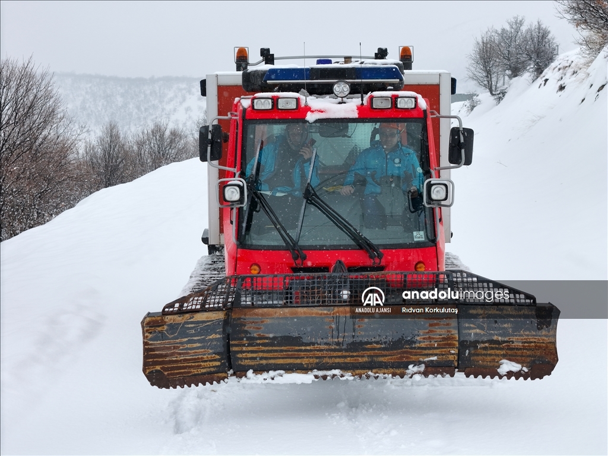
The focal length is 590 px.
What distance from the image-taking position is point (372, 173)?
181 inches

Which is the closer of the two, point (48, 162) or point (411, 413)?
point (411, 413)

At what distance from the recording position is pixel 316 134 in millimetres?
4645

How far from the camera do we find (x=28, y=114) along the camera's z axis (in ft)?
83.3

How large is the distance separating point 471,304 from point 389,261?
756 mm

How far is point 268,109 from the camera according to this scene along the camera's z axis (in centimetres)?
466

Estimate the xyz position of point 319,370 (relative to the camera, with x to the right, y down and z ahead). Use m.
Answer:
(0.11, 0.96, 3.97)

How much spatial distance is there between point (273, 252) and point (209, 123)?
1.71m

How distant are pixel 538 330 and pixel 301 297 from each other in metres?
1.57

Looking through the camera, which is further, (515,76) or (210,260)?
(515,76)

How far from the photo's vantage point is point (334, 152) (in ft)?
15.1

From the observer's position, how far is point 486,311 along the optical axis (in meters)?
3.93

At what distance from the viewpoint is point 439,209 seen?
4.71 metres

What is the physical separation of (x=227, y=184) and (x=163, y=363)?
1.39 metres

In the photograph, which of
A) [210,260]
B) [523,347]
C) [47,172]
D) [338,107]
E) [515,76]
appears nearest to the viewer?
[523,347]

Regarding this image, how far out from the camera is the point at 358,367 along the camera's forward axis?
3.98 metres

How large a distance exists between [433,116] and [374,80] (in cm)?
70

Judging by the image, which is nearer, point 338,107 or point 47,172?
point 338,107

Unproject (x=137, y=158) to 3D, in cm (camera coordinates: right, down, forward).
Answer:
(-1398, -586, 4978)

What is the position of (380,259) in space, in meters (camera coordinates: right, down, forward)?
(0.57, 0.24, 4.44)

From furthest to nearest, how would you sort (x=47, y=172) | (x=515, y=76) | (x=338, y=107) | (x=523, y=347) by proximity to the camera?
1. (x=515, y=76)
2. (x=47, y=172)
3. (x=338, y=107)
4. (x=523, y=347)

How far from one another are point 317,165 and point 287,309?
1.21 metres

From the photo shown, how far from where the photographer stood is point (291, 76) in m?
5.46
